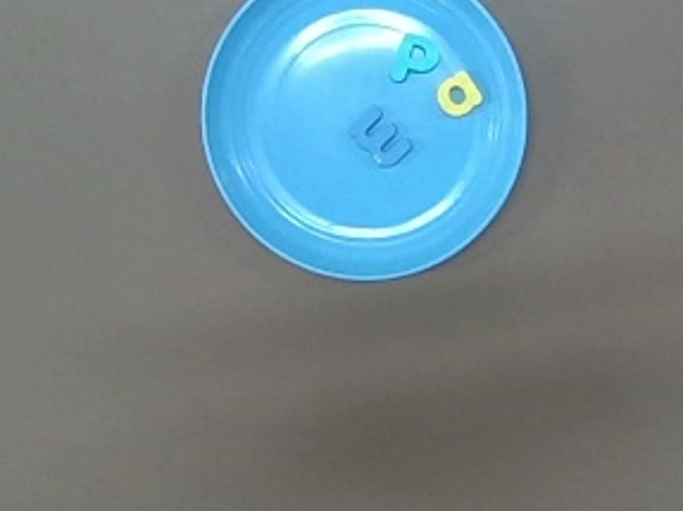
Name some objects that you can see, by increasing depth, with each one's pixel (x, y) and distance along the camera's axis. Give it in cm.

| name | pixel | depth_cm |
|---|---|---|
| teal letter P | [417, 53] | 56.9 |
| yellow letter | [458, 96] | 57.2 |

